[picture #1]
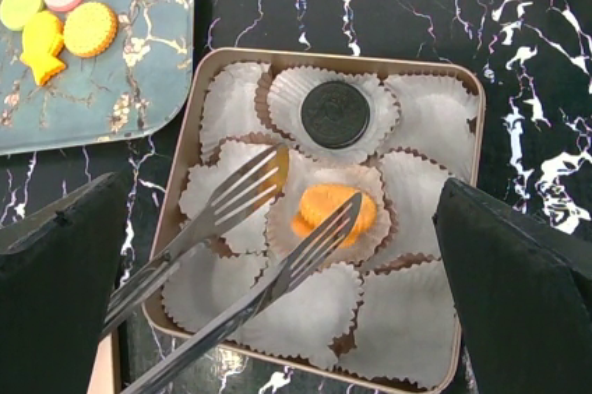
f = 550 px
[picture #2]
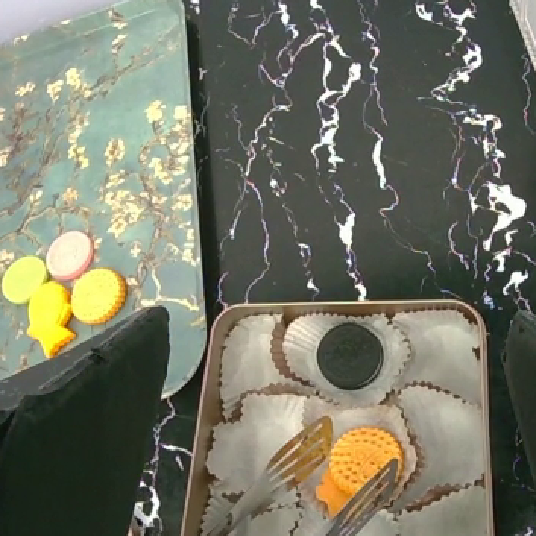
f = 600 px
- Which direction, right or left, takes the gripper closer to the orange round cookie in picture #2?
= right
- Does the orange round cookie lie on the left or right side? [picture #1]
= left
